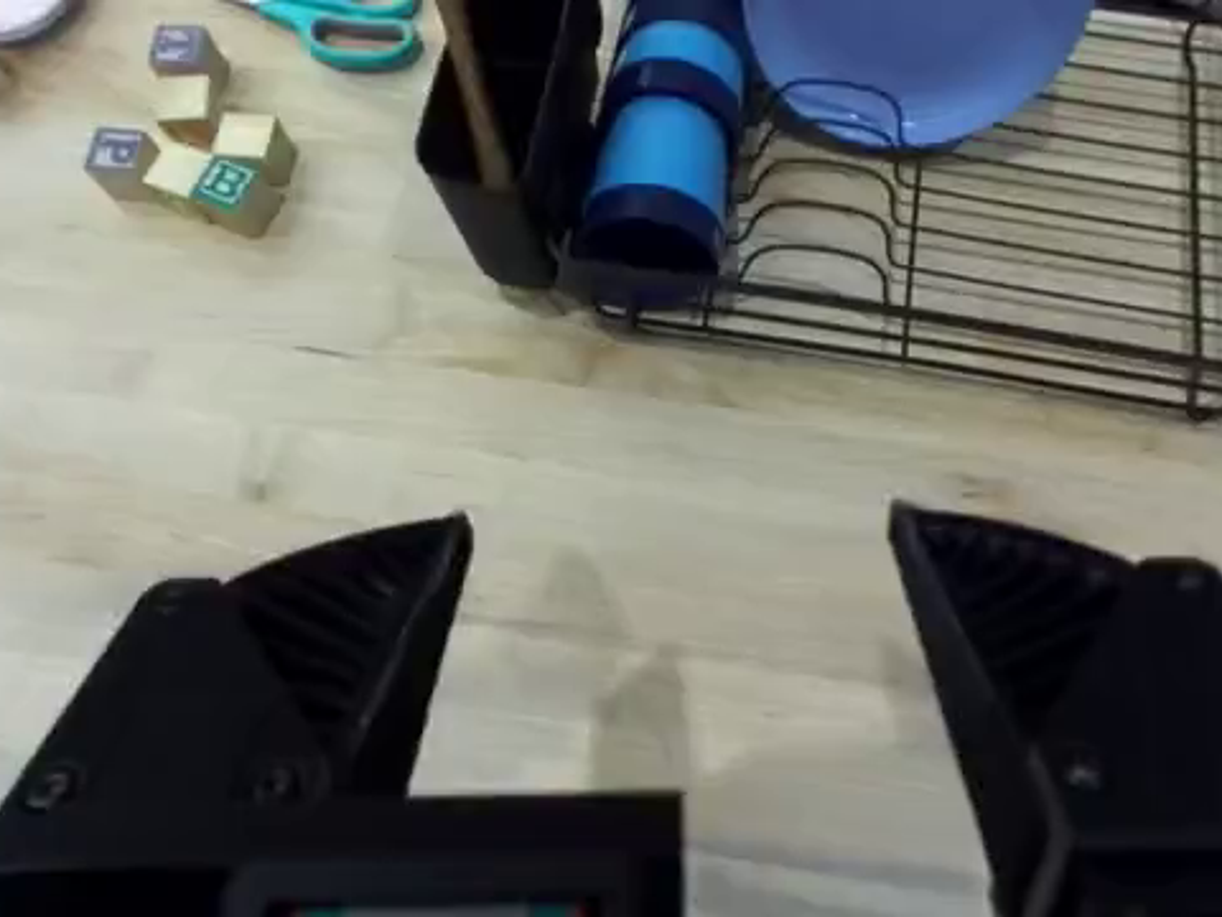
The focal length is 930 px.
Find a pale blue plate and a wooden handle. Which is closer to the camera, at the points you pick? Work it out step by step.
Pale blue plate: at (958, 59), depth ~ 51.4 cm
Wooden handle: at (462, 49), depth ~ 41.7 cm
Comparison: 41.7 < 51.4
Closer: wooden handle
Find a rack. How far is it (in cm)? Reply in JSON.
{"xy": [1078, 255], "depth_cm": 54.3}
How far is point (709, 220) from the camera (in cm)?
45.5
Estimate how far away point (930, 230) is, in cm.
54.7
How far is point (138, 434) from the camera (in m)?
0.503
